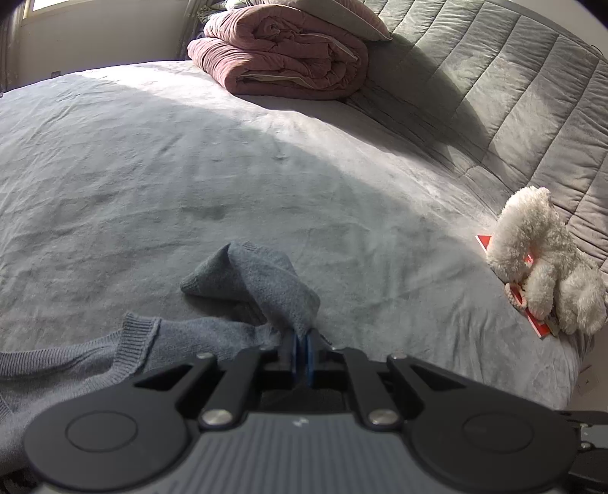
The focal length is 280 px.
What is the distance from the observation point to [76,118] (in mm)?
418

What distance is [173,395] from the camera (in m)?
0.065

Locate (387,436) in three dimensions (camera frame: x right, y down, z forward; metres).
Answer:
(0.019, 0.037, 0.052)

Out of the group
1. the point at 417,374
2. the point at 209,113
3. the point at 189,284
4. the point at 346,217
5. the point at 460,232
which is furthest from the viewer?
the point at 209,113

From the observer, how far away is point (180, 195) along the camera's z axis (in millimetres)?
323

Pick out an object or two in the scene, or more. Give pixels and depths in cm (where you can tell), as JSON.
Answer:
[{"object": "white plush toy", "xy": [543, 262], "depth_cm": 35.8}, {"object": "blue-grey knit sweater", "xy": [243, 289]}, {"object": "grey bed sheet", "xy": [190, 171], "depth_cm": 36.4}, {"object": "ribbed hem", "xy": [139, 334], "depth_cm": 15.9}, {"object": "folded pink quilt", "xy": [281, 53], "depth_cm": 68.7}, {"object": "grey padded headboard", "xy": [513, 95], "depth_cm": 48.4}]

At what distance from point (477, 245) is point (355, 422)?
51.0 cm

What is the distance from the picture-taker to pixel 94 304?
19.8cm

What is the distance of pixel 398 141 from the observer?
695 millimetres

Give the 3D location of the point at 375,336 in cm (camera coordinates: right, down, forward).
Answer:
(7.3, 6.7, 26.1)

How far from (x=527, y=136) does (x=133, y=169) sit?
0.837 meters

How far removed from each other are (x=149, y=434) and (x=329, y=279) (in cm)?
25.5

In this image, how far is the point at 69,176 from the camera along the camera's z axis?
0.291 m

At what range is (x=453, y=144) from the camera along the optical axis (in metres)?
0.651

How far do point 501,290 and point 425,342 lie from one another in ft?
0.751

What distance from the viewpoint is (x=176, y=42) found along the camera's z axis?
1.491 metres

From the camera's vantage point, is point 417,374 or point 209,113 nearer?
point 417,374

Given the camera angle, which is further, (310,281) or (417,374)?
(310,281)
